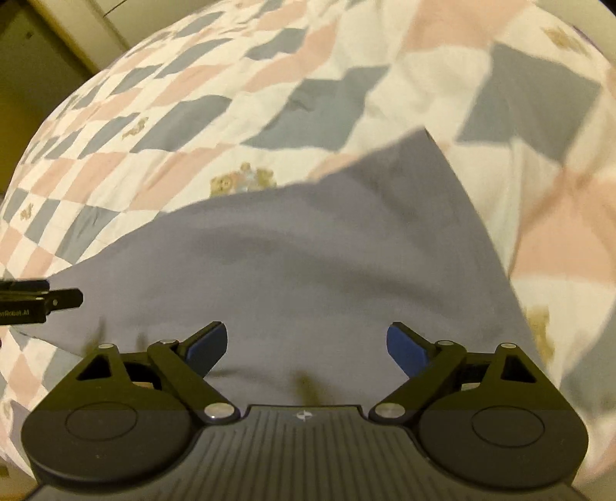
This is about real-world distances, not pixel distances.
Compute the norm of the vector from the spot at pixel (196, 477) to the spot at pixel (386, 228).
0.233 meters.
Compute the norm of the vector from the spot at pixel (97, 186) to the spot at pixel (325, 59).
0.464 meters.
Compute the norm of the vector from the spot at pixel (206, 209) to the spot at pixel (499, 61).
0.353 meters.
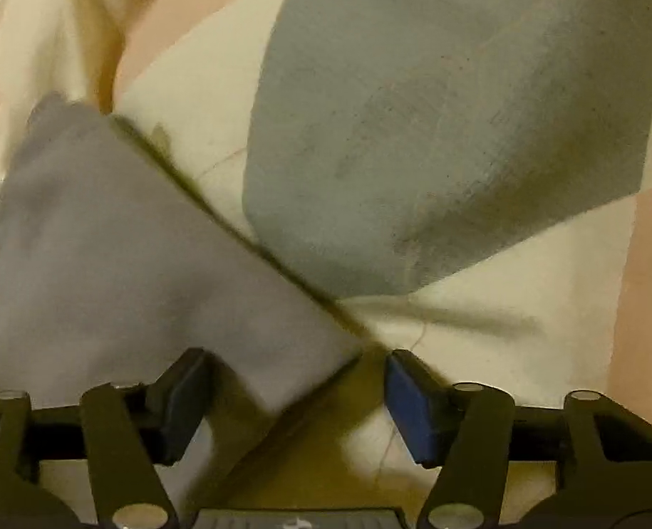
Compute the norm of the vector from the spot at pixel (623, 470) to the spot at pixel (311, 259).
0.103 meters.
Compute the norm of the vector from the spot at pixel (640, 358) to the spot at pixel (46, 217).
0.203 meters.
Compute the norm of the vector from the spot at pixel (3, 144) to the spot at pixel (231, 114).
0.172 meters.
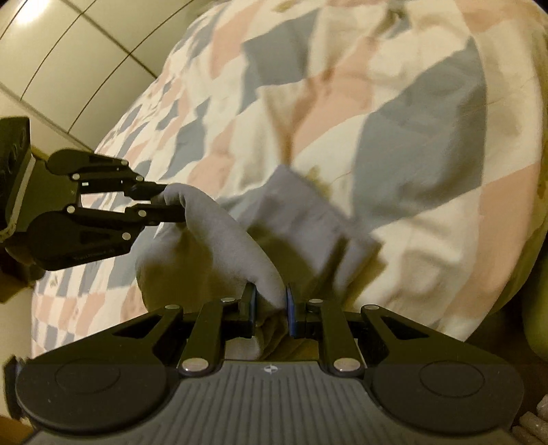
Compute the norm of the vector from the spot at pixel (124, 96) to the spot at pixel (453, 254).
2.270 meters.
Compute the norm of the vector from the spot at pixel (494, 260) to the spot at pixel (308, 122).
0.244 meters.
Compute the norm of the vector from the spot at pixel (406, 105) to the spot at pixel (380, 207).
0.094 meters.
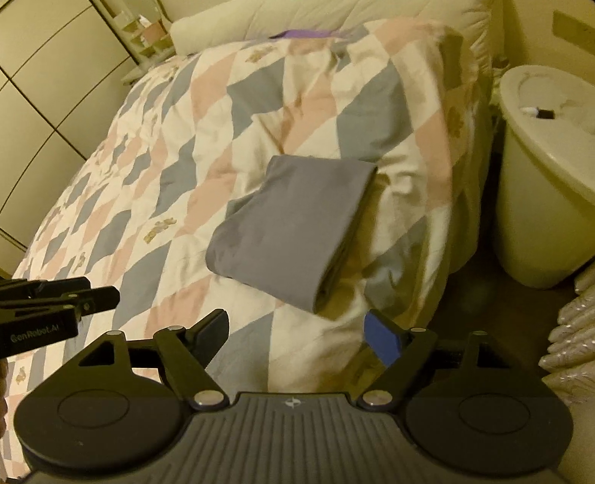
Compute the norm of the vector from the spot at pixel (455, 299) to the spot at pixel (261, 241).
0.674 meters.
Compute the norm of the vector from the spot at pixel (51, 255) to the spot at pixel (113, 224).
0.443 meters.
Compute the norm of the vector from the spot at pixel (299, 268) to the spot at pixel (314, 158).
0.176 meters.
